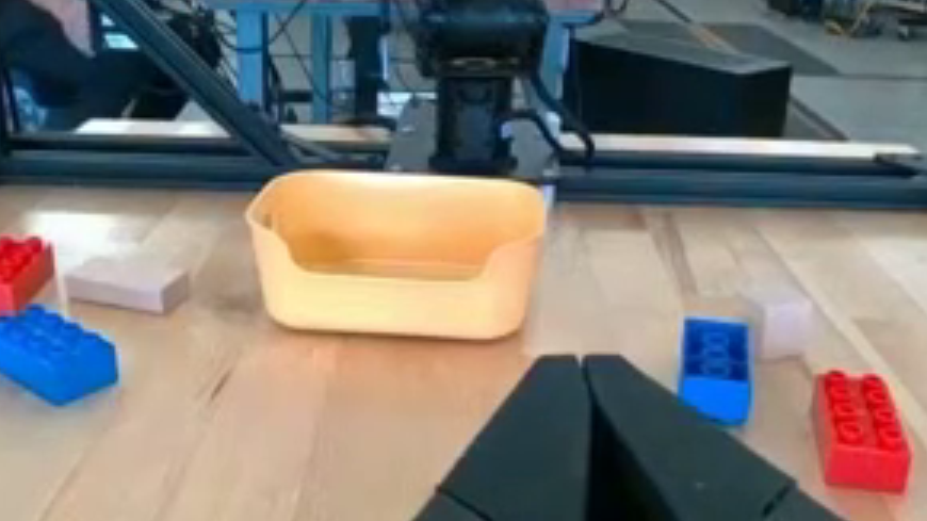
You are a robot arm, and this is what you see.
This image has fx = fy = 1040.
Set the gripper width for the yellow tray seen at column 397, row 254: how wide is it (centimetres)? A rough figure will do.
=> 14 centimetres
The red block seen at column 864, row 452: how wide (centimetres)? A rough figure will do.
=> 3 centimetres
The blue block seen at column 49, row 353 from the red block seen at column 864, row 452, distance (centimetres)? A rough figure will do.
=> 36 centimetres
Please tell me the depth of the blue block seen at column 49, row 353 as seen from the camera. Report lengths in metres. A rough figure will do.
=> 0.47 metres
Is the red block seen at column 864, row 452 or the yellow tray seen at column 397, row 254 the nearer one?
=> the red block
